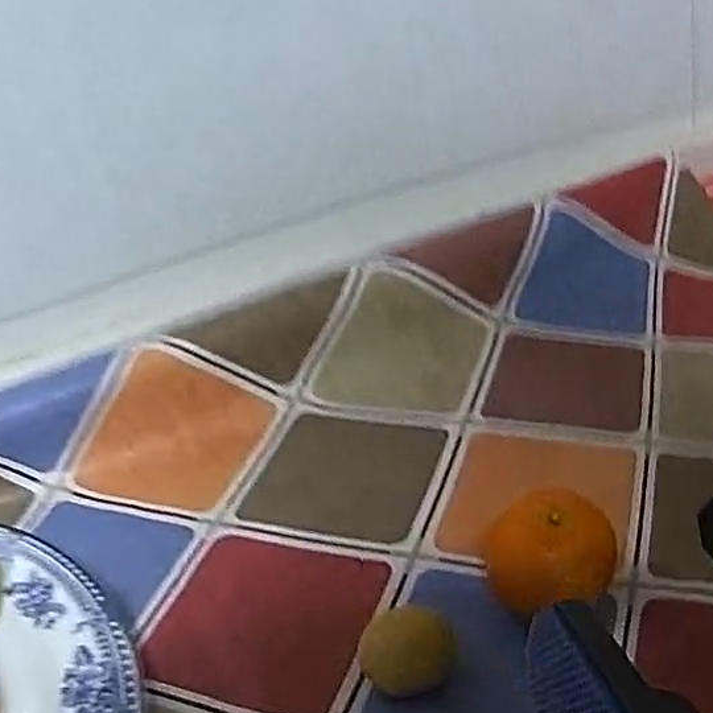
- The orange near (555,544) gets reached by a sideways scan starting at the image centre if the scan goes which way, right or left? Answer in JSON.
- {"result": "right"}
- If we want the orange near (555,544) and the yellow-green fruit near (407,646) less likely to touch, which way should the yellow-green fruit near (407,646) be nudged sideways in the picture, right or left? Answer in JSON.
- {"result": "left"}
